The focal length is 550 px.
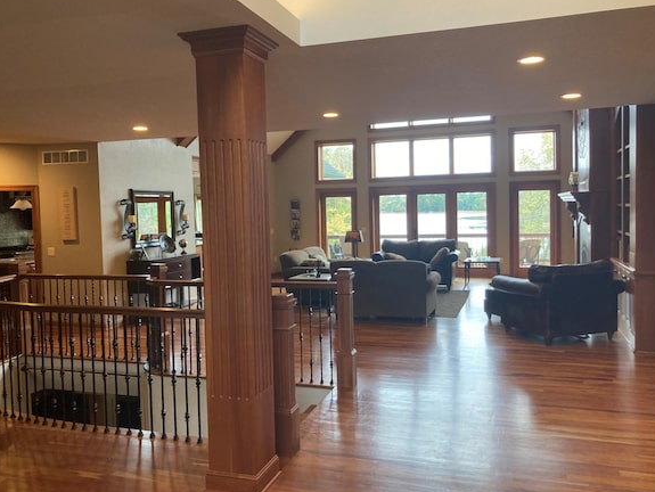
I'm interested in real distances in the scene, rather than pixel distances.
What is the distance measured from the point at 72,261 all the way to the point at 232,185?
5.82 meters

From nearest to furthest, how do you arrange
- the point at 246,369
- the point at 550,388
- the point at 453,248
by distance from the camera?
the point at 246,369
the point at 550,388
the point at 453,248

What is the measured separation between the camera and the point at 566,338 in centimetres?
651

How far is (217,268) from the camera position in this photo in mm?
2969

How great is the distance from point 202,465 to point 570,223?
10267 millimetres

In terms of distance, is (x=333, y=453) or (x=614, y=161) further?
(x=614, y=161)

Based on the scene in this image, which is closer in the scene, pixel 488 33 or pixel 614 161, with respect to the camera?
pixel 488 33

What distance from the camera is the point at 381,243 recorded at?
13132 millimetres

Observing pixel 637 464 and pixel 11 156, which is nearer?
pixel 637 464

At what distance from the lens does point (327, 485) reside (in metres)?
3.17

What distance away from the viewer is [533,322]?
6376mm

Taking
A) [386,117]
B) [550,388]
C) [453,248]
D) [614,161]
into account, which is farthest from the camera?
[453,248]

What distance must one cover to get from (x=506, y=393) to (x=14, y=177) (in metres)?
7.05

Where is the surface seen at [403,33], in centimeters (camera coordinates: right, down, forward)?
(42, -117, 299)

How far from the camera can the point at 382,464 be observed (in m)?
3.43

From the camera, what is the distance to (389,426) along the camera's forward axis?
4.04 m

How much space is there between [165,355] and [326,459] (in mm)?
3070

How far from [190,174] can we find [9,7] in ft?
24.1

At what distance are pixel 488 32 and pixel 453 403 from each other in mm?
2869

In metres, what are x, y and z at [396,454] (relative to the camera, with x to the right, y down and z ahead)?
(0.45, 1.35, 3.56)

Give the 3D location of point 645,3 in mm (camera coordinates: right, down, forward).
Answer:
(1544, -1177, 2658)

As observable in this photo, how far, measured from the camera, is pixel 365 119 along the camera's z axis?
5822 mm

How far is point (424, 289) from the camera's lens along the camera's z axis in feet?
24.1
